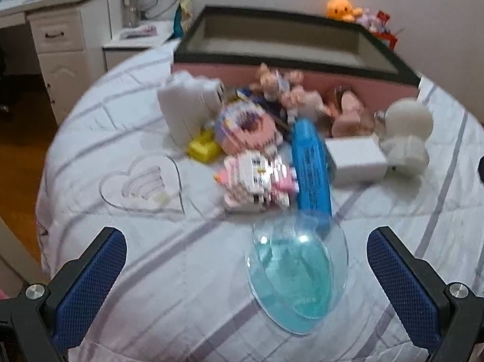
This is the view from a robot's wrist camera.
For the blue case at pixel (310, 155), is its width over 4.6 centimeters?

Nope.

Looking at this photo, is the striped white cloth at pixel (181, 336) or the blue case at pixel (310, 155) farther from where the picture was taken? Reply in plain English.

That's the blue case.

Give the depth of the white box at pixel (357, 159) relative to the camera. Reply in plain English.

Estimated at 22.8 centimeters.

